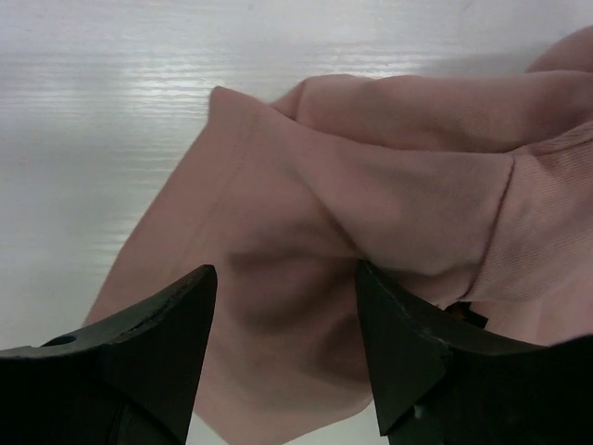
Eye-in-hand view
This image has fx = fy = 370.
The point at (256,421) appears at a camera distance of 17.8 centimetres.
The camera is separated from the point at (410,127) by 12.2 centimetres.
The camera sees the point at (255,270) at a depth of 15.5 centimetres.
From the camera's viewpoint, the farther of the point at (170,158) and the point at (452,90) is the point at (170,158).
Looking through the camera, the point at (79,260) is about 18.0 centimetres away.
The distance from the point at (452,90) to the point at (255,270) is 9.9 centimetres.
